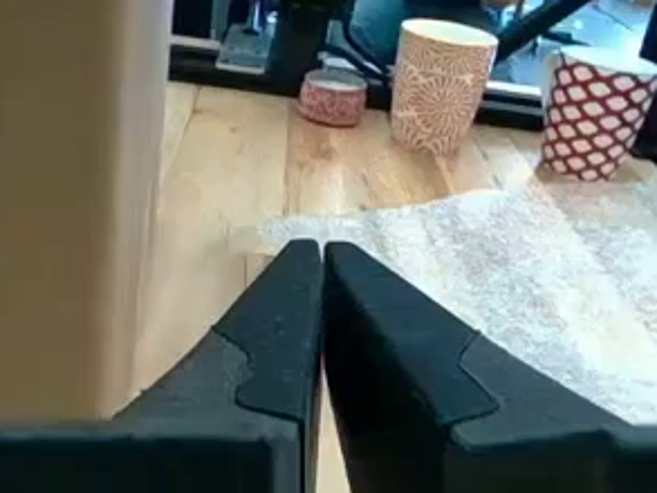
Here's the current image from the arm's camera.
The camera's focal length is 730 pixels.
**For my lab report, what is the width of the red-and-white patterned cup located at column 602, row 81? (Unit: centimeters) Return JSON.**
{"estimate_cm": 7.9}

**Which one is closer up, the red-and-white patterned cup located at column 602, row 81 or the bubble wrap located at column 617, row 278? Return JSON.**
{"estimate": "bubble wrap"}

